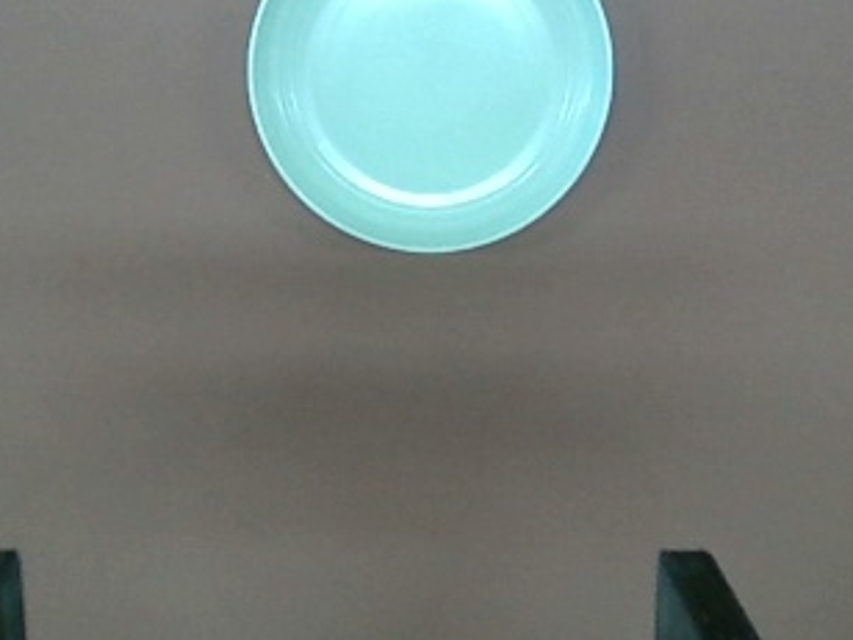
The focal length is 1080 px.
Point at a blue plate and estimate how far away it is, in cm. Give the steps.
Location: (430, 51)
Edge pixels: (250, 70), (610, 70)
Size in pixels = 610 - 250 = 360 px
True size ≈ 19.6 cm
Depth = focal length * true size / size in pixels = 1080 * 19.6 / 360 = 58.8 cm
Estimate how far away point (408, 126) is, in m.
0.604
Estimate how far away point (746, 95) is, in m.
0.608
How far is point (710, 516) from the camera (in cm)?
64.6
